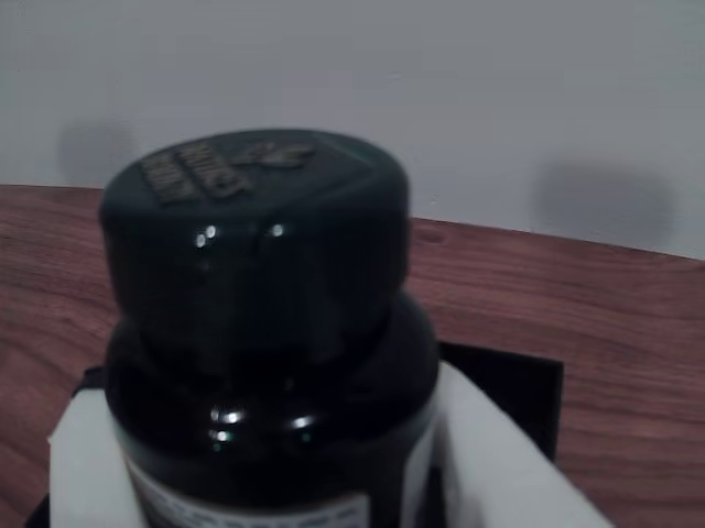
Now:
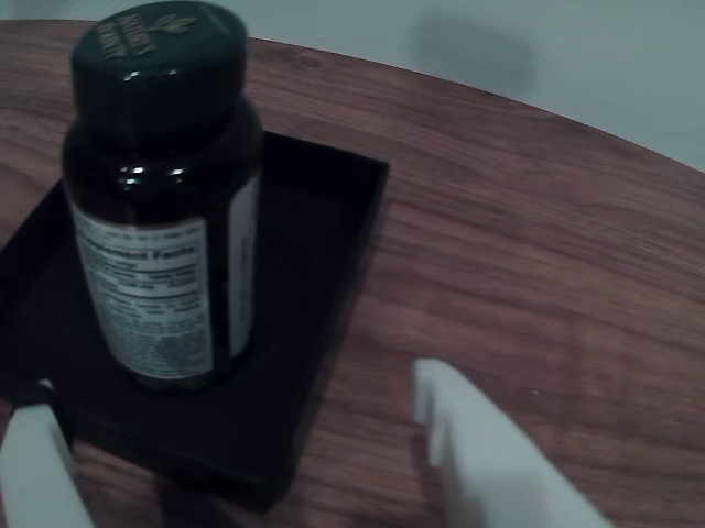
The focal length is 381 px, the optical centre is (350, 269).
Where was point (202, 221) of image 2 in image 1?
moved
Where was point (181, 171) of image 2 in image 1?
moved
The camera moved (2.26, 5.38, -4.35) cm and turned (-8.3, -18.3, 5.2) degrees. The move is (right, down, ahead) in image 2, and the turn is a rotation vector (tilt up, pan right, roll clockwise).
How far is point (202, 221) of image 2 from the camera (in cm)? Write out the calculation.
Same point in image 1: it moved, so can't triangulate
Depth by eye ≈ 13.0 cm
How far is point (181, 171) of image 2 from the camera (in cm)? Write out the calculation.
Same point in image 1: it moved, so can't triangulate
Depth by eye ≈ 12.0 cm
